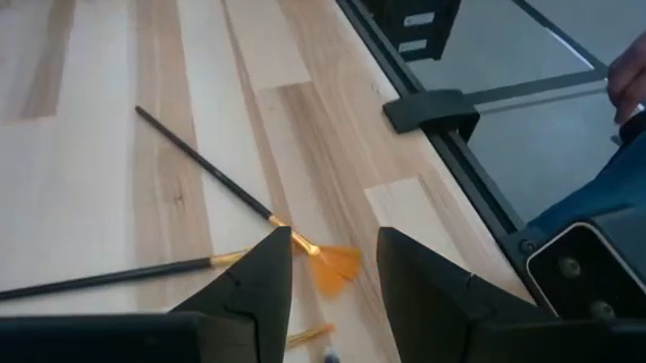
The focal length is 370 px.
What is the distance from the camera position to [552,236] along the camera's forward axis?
0.158 meters

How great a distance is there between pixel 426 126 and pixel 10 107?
0.285m

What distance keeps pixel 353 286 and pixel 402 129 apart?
109 millimetres

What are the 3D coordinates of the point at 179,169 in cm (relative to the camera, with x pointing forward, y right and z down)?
(21.7, -8.6, -0.7)

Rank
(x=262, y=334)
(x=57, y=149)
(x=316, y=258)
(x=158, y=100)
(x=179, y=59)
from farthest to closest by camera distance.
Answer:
(x=179, y=59) → (x=158, y=100) → (x=57, y=149) → (x=316, y=258) → (x=262, y=334)

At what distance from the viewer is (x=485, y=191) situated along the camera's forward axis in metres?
0.216

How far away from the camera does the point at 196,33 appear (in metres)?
0.304

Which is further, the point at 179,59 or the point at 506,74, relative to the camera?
the point at 506,74

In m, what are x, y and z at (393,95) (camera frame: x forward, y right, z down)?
(0.262, 0.050, -0.061)

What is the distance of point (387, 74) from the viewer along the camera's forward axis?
0.276 m

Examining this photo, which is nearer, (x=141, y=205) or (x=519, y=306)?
(x=519, y=306)

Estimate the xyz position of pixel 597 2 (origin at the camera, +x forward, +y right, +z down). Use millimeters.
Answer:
(1950, 1434, -935)

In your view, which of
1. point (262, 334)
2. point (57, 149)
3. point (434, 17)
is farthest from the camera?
point (434, 17)

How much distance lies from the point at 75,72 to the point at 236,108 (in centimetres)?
13.5

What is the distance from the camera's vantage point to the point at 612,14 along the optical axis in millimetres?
1881

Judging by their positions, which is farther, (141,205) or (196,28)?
(196,28)

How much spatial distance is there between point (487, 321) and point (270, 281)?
3.8cm

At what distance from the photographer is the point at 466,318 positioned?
61mm

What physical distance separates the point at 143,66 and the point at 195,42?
0.047m

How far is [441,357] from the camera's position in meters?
0.069

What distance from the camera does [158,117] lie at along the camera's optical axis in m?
0.243

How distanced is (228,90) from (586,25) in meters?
2.173

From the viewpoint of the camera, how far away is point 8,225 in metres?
0.190
